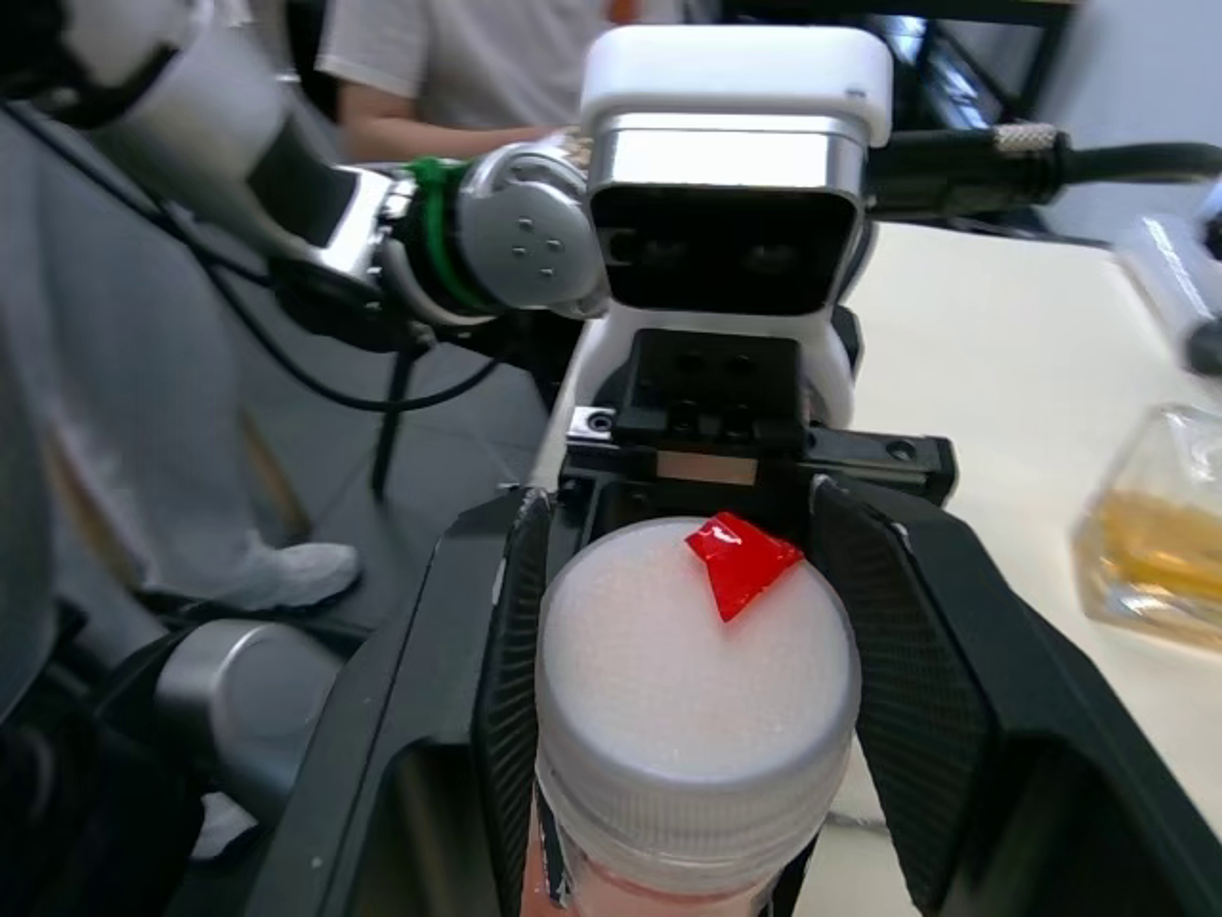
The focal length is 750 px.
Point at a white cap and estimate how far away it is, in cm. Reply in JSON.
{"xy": [699, 667], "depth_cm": 8.2}
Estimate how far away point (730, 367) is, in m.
0.141
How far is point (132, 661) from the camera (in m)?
0.378
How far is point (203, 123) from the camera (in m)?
0.251
